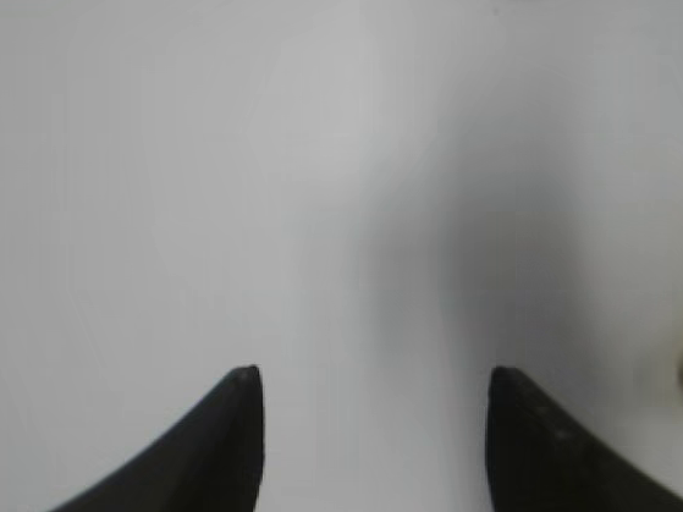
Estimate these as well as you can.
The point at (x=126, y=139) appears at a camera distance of 0.275 meters.
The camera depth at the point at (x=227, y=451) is 0.098 meters.
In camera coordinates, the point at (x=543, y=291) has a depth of 0.279 meters.
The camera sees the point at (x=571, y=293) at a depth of 0.280 meters.
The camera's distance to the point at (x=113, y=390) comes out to 0.303 meters.
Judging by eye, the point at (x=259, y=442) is 0.119 meters from the camera.
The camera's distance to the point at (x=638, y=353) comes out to 0.287 meters.
